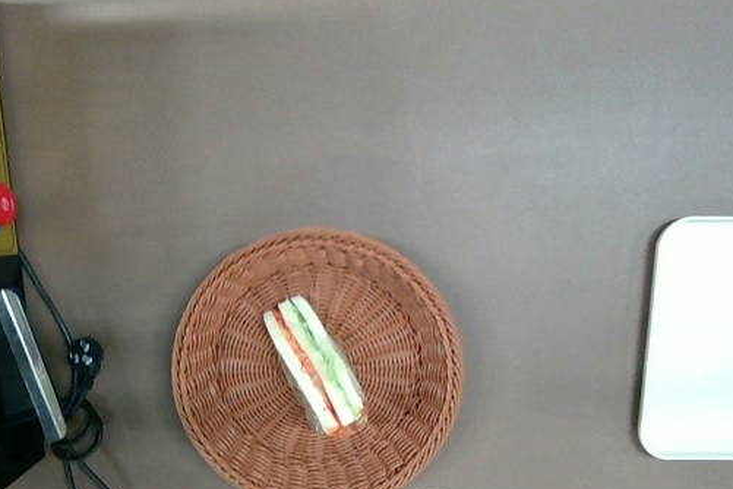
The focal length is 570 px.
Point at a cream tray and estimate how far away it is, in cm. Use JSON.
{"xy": [710, 347], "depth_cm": 61.3}
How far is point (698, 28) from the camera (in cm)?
56.7
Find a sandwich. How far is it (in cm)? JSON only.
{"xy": [313, 366], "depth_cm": 54.3}
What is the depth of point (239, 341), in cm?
61.4
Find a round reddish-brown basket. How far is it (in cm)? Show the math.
Pixel: (220, 388)
Opposite edges: (171, 370), (463, 370)
Span in pixels = 463 - 171 = 292 px
Physical span ~ 29.3 cm
Depth = focal length * physical span / span in pixels = 570 * 29.3 / 292 = 57.2 cm
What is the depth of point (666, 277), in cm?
60.2
